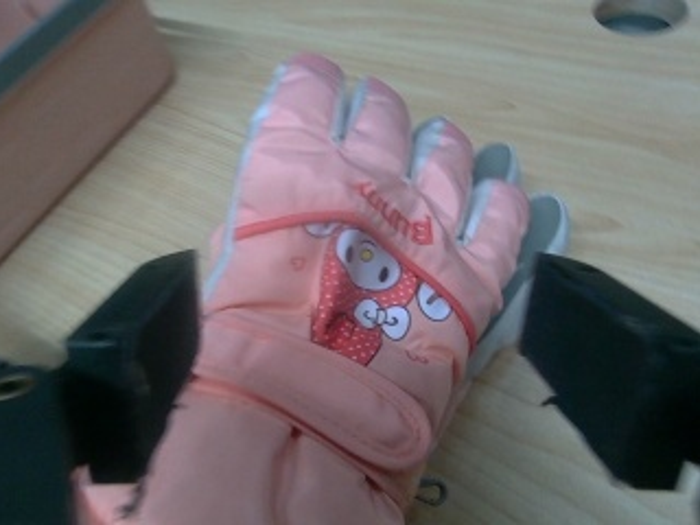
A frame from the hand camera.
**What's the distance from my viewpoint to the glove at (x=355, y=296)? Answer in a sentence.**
From where the picture was taken, the glove at (x=355, y=296) is about 14.3 centimetres away.

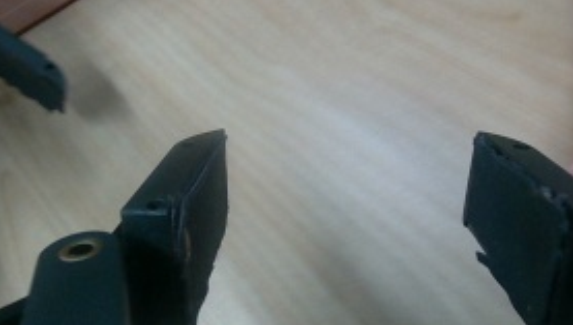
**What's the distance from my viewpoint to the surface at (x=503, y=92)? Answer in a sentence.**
From where the picture was taken, the surface at (x=503, y=92) is about 18.3 centimetres away.

